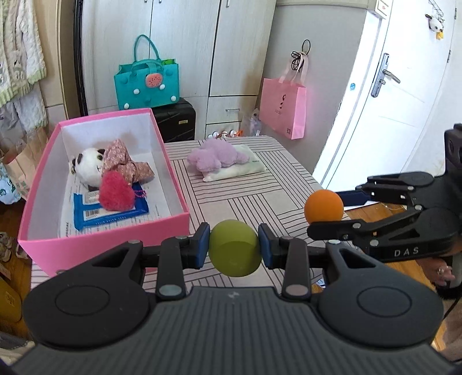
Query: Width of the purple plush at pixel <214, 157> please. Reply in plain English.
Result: It measures about 10.0 centimetres.
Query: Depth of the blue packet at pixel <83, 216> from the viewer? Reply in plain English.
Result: It's 27.5 centimetres away.
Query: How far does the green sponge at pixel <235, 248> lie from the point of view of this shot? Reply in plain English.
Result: It's 13.8 centimetres away.
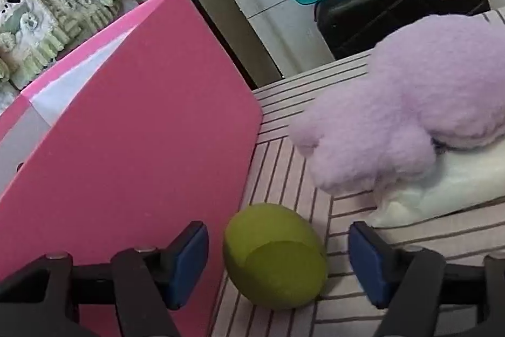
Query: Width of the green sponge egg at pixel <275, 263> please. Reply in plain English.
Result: It measures about 3.9 centimetres.
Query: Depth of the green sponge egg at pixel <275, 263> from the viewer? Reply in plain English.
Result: It's 14.2 centimetres away.
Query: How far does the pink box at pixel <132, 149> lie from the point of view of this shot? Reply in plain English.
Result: It's 16.0 centimetres away.
